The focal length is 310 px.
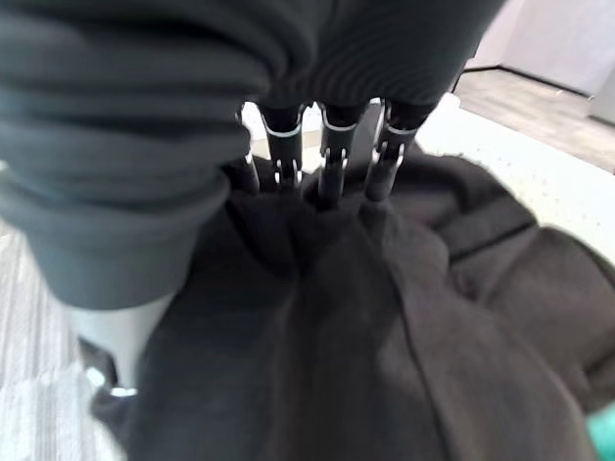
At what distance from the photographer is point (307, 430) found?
0.077 metres

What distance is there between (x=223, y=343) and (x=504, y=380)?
9.1cm

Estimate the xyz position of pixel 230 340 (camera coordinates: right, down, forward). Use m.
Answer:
(-0.021, 0.031, 0.084)

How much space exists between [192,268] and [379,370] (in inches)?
2.58

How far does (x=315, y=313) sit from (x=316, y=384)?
0.024m

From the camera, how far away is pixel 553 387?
0.103 meters

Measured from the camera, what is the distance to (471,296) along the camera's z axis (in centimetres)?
13.8

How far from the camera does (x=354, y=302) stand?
0.110 m

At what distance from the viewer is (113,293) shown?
2.47 inches

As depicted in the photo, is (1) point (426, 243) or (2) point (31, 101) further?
(1) point (426, 243)

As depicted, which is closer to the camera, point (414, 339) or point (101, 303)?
point (101, 303)

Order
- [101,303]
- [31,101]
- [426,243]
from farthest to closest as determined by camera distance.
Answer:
[426,243]
[101,303]
[31,101]

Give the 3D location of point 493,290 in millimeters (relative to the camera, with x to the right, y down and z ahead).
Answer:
(82, 27, 142)

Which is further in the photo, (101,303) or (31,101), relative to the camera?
(101,303)

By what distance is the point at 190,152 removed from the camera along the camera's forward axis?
5.3 centimetres

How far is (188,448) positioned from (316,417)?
0.033m

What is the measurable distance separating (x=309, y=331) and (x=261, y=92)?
2.81 inches

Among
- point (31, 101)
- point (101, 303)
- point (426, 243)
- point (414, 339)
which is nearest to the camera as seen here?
point (31, 101)

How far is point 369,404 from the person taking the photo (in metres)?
0.086

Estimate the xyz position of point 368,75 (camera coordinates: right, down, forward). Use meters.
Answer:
(0.013, -0.034, 0.071)

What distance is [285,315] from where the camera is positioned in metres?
0.094

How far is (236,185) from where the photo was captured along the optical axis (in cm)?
13.5

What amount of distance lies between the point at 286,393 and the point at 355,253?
0.204 ft
